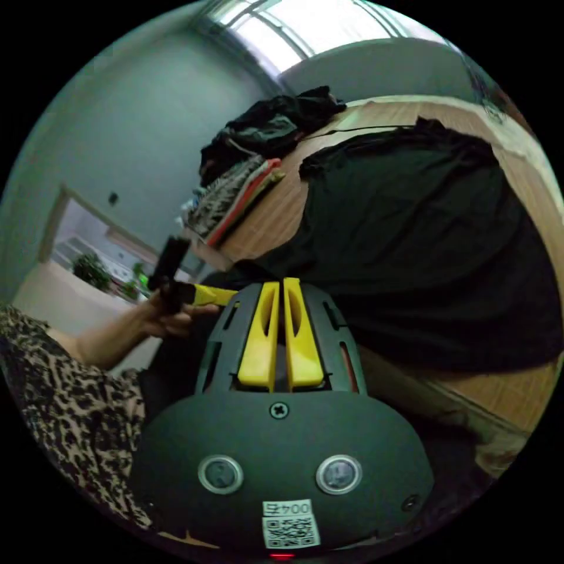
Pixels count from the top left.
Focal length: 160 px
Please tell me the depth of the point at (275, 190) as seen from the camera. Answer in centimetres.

66.6 centimetres

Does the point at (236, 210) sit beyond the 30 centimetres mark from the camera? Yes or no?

yes

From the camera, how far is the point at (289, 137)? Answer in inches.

31.7 inches

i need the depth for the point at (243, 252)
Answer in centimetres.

55.9 centimetres

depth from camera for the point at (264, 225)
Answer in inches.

22.4 inches

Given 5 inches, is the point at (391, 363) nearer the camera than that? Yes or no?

no

